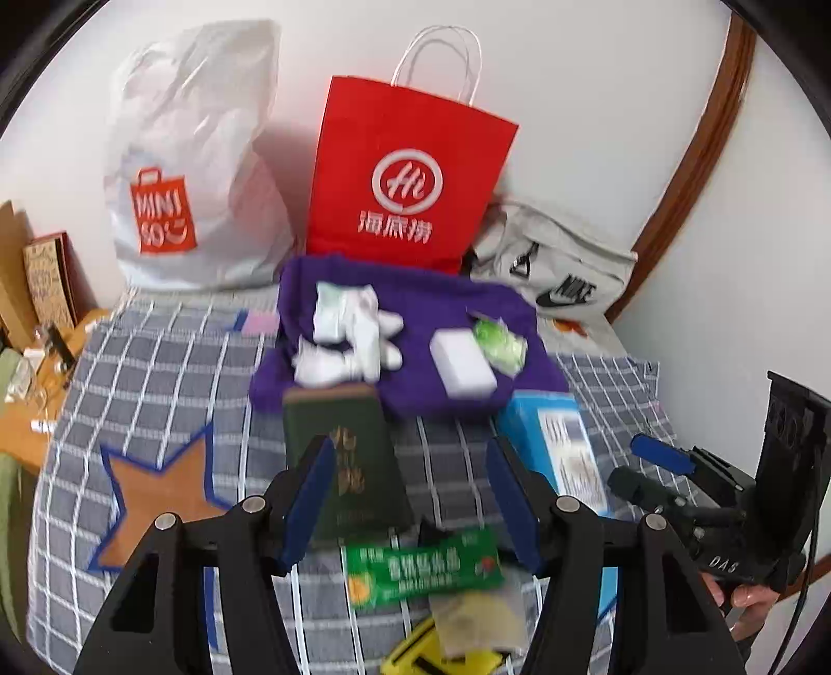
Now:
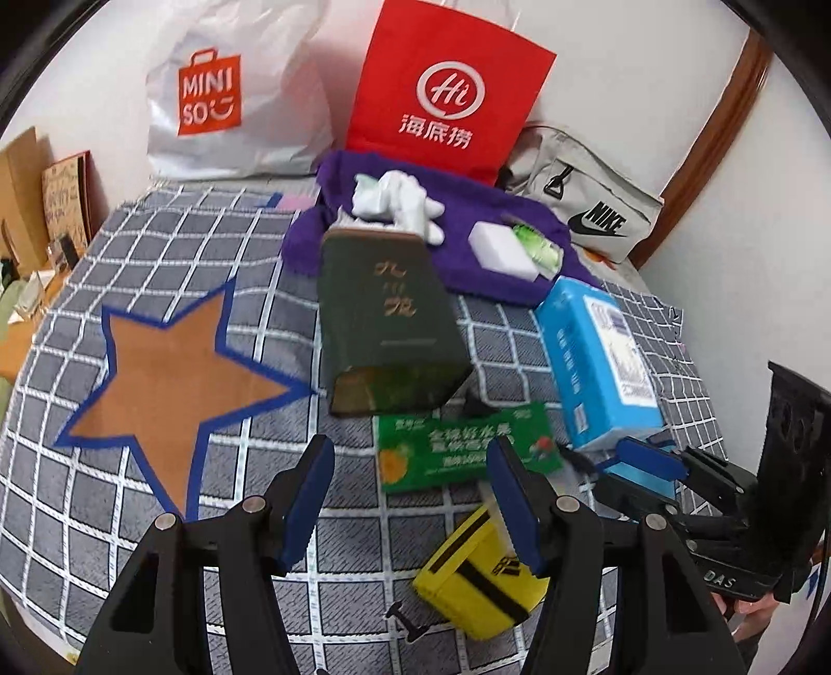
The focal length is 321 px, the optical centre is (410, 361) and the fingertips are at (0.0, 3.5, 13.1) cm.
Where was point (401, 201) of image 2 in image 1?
[355, 337]
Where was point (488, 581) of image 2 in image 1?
[438, 669]
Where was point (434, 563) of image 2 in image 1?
[396, 657]
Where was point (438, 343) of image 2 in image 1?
[384, 515]
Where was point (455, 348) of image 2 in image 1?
[401, 513]
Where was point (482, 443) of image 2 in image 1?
[432, 567]
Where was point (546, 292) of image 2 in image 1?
[504, 403]
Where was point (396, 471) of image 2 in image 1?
[361, 593]
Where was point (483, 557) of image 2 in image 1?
[432, 653]
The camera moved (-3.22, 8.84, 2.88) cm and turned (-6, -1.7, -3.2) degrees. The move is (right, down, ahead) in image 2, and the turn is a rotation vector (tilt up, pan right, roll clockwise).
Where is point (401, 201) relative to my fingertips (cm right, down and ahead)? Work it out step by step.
In image 1: (355, 337)
Lens distortion: too large to triangulate
Estimated depth ~ 27.1 cm
Right of the camera ~ -0.9 cm
Down from the camera ~ -14.9 cm
Offset = (right, down, depth) - fingertips = (-0.9, -14.9, 27.1) - (0.0, 3.5, 13.1) = (-0.9, -18.4, 14.0) cm
Is that point where the fingertips would close? no
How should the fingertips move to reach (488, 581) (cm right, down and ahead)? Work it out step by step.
In image 1: (438, 669)
Lens distortion: too large to triangulate
Estimated depth ~ 15.1 cm
Right of the camera ~ 4.6 cm
Down from the camera ~ 12.9 cm
Offset = (right, down, depth) - fingertips = (4.6, 12.9, 15.1) - (0.0, 3.5, 13.1) = (4.6, 9.4, 2.0) cm
Is that point where the fingertips would close? no
